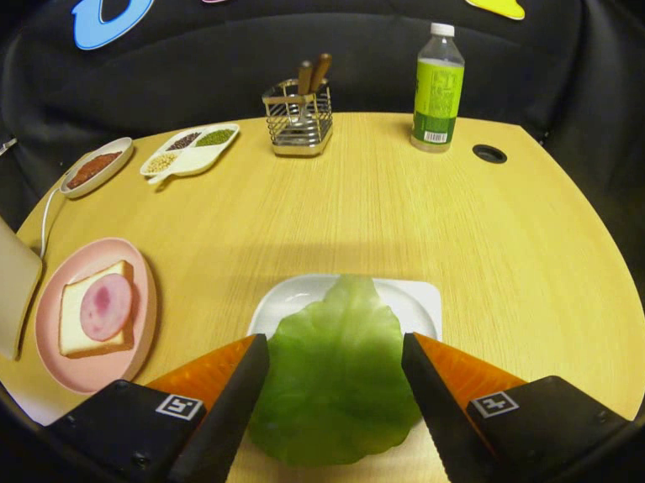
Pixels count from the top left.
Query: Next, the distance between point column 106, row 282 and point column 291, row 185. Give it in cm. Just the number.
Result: 25.7
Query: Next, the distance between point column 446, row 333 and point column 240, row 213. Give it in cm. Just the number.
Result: 25.6
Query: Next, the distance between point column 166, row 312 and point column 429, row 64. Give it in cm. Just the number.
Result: 41.8
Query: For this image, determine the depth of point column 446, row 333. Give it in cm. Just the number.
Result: 18.6
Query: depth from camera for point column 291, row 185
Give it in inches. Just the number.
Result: 13.4
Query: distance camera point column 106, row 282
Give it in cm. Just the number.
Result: 21.3
